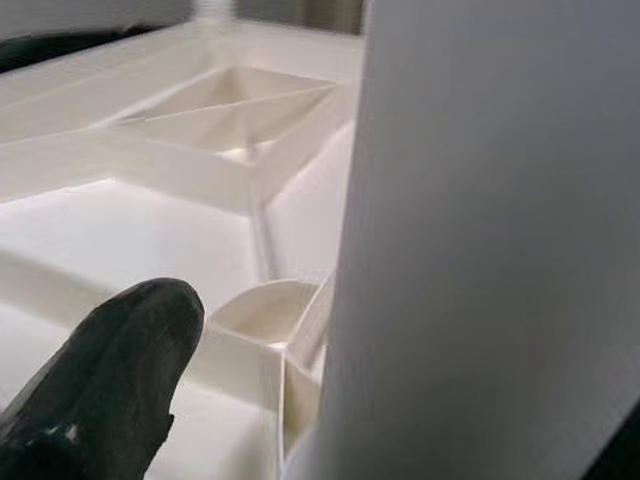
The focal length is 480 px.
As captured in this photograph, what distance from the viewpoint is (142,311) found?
7.4cm

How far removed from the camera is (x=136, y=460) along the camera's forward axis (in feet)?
0.211

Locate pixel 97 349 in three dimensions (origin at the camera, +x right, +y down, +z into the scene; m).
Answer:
(-0.030, 0.015, 0.064)

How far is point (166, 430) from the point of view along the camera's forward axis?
2.94 inches

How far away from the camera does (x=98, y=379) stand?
0.061 metres

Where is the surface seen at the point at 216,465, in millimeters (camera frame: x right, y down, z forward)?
(-26, 56, 119)

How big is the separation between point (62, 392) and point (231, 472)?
7.2 centimetres

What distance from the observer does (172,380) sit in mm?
79

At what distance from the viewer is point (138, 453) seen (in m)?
0.065

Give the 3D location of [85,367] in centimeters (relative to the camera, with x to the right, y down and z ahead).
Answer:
(-3.1, 1.7, 6.2)

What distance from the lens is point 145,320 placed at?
2.90 inches

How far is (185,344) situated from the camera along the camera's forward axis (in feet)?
0.277

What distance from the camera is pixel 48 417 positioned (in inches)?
2.17
